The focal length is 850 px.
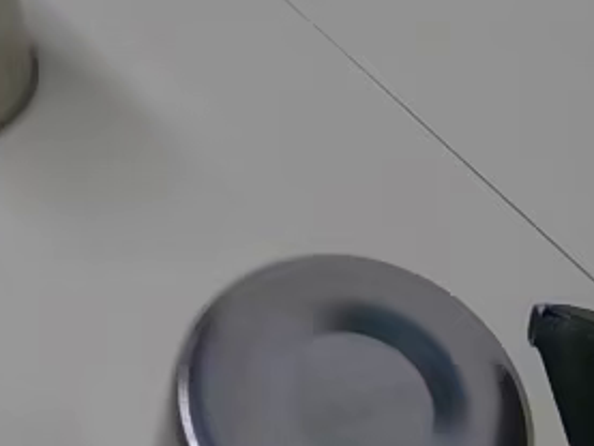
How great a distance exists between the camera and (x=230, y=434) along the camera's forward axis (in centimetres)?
10.0

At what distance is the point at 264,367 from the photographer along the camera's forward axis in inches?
4.15

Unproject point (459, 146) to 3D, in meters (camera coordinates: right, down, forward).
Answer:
(0.044, -0.021, 0.246)

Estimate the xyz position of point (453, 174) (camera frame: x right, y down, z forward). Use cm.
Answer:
(4.2, -1.3, 24.0)

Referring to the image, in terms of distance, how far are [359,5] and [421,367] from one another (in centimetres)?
18.8

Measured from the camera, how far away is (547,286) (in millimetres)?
222

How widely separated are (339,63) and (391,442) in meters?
0.17

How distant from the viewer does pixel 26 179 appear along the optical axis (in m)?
0.21

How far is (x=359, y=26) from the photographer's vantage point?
27.1cm

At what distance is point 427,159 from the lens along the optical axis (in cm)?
24.1

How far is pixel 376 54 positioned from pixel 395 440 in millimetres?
178

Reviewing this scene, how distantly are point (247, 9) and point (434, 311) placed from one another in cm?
17.4

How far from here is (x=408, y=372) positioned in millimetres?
109

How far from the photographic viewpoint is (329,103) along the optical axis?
0.813ft

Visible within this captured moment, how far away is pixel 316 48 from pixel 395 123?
0.116 feet

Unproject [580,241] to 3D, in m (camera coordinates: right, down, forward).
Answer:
(0.073, 0.005, 0.233)

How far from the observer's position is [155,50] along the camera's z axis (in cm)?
24.8
